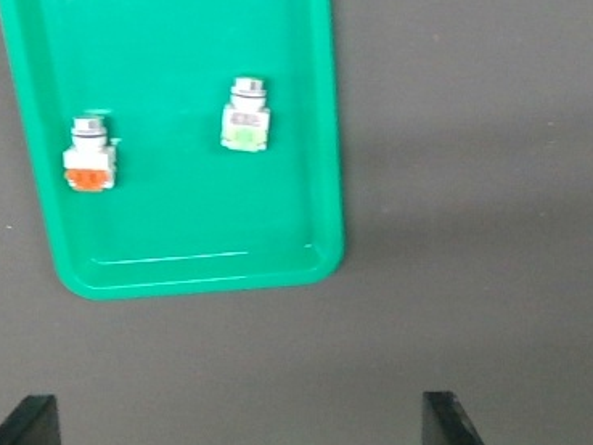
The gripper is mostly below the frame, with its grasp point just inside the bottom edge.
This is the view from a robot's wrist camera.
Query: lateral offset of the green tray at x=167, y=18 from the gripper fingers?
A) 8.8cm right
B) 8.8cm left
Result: B
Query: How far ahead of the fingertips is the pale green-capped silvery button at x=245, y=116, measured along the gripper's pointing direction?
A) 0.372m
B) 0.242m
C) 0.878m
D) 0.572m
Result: A
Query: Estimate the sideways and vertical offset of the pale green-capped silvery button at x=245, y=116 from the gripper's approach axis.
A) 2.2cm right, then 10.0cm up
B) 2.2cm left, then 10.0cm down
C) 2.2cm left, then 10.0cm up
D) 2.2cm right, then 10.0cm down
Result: C
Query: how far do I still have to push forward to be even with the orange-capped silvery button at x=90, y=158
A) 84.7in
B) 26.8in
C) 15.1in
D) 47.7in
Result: C
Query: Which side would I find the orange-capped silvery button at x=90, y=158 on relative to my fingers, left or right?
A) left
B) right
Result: A
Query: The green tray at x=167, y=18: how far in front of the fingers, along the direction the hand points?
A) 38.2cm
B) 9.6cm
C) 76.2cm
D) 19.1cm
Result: A
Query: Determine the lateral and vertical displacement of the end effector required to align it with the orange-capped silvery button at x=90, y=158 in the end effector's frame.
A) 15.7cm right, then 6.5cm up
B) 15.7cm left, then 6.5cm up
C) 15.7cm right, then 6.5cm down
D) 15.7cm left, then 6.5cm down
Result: B
